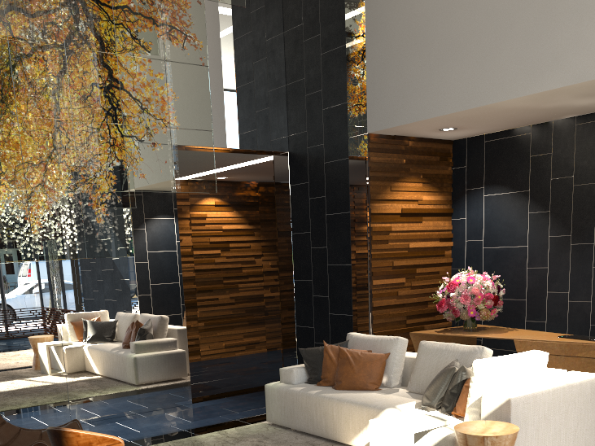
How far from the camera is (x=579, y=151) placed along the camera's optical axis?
7.22 m

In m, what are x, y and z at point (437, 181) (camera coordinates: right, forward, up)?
(1.58, 8.31, 0.44)

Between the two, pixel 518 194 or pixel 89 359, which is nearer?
pixel 89 359

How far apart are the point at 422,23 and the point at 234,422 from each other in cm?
413

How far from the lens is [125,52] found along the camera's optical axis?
6.64 metres

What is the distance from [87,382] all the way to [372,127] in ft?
12.9

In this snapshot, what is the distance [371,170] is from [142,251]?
253cm

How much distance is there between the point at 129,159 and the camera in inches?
258

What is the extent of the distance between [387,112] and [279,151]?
66.9 inches

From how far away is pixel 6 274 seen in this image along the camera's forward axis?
22.0 feet

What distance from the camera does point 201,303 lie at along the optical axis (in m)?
11.2

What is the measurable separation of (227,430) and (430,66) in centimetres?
386

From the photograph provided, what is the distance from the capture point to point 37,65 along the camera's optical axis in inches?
242

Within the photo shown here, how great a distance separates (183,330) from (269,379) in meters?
1.86

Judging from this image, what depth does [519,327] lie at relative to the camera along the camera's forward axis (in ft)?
25.1

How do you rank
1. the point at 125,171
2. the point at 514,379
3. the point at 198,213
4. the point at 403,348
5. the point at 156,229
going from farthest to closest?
the point at 198,213 > the point at 156,229 > the point at 125,171 > the point at 403,348 > the point at 514,379

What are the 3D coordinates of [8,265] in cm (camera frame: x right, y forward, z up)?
(-272, 672, -40)

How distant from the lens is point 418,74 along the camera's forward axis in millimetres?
7172

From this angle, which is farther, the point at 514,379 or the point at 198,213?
the point at 198,213

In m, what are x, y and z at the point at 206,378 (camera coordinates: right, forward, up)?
(-1.25, 9.43, -2.08)

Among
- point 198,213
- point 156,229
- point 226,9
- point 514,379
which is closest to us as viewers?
point 514,379

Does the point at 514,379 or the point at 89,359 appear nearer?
the point at 514,379

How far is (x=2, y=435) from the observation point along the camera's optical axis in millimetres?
4622
